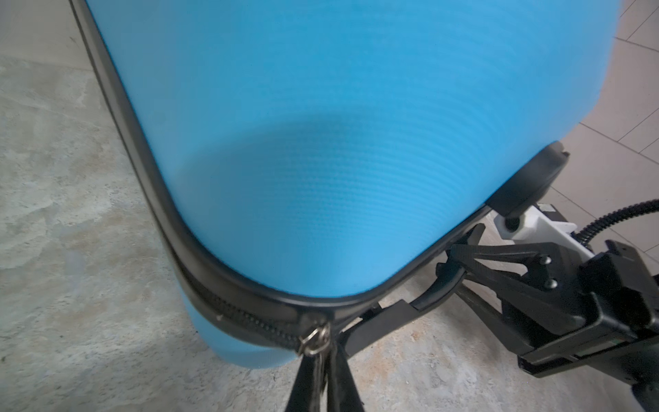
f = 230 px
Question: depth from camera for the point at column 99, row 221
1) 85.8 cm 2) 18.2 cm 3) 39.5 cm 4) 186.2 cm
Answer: 2

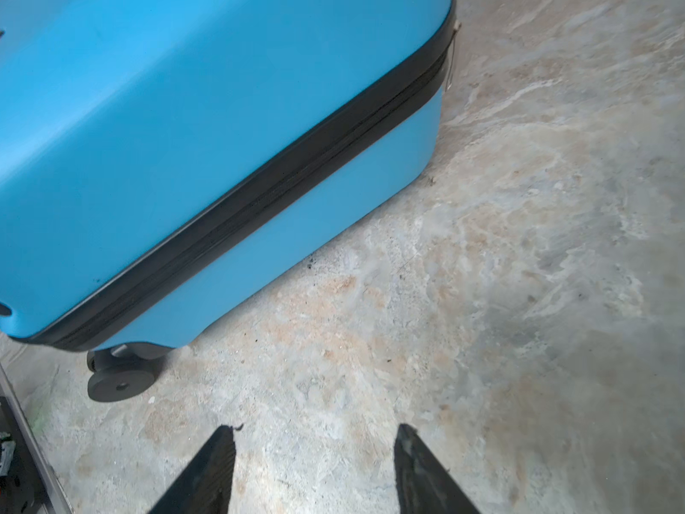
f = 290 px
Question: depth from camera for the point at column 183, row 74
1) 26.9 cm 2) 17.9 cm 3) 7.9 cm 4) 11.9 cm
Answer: 4

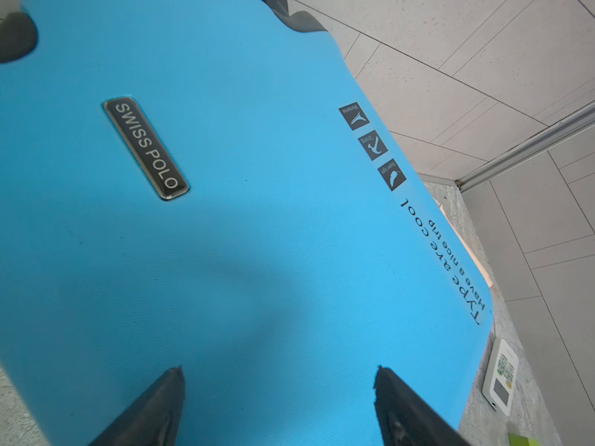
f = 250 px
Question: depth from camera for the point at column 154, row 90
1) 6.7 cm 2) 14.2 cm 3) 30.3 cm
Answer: 2

